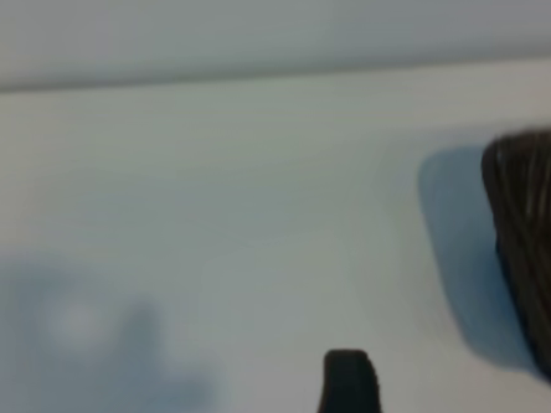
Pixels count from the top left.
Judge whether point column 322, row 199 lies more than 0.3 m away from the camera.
Yep
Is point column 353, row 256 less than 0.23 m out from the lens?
Nope
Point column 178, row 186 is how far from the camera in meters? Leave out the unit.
0.583
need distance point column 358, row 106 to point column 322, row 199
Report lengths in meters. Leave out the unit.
0.116
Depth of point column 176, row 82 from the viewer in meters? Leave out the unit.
0.707
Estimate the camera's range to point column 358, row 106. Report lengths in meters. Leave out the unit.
0.641
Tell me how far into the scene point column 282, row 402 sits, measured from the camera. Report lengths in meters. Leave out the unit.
0.500
